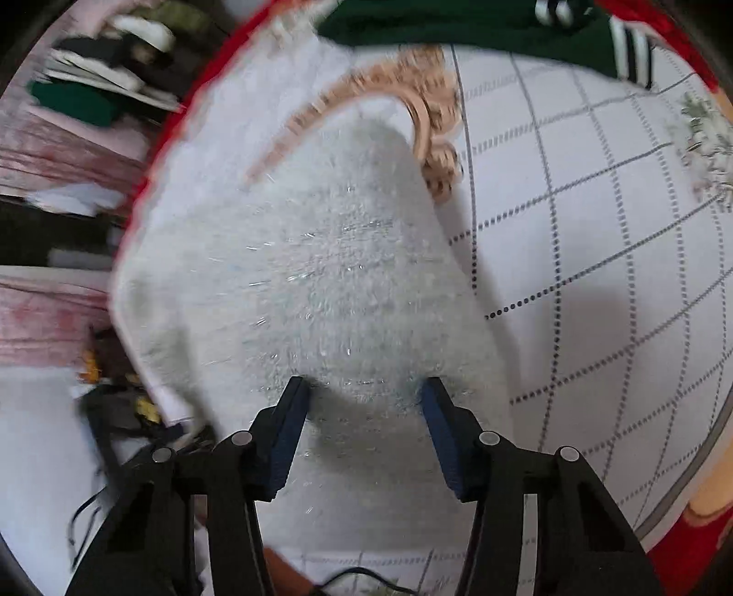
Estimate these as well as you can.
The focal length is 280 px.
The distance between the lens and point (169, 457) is 0.062 metres.
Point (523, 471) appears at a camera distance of 0.056 metres.
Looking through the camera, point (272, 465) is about 0.069 metres away.
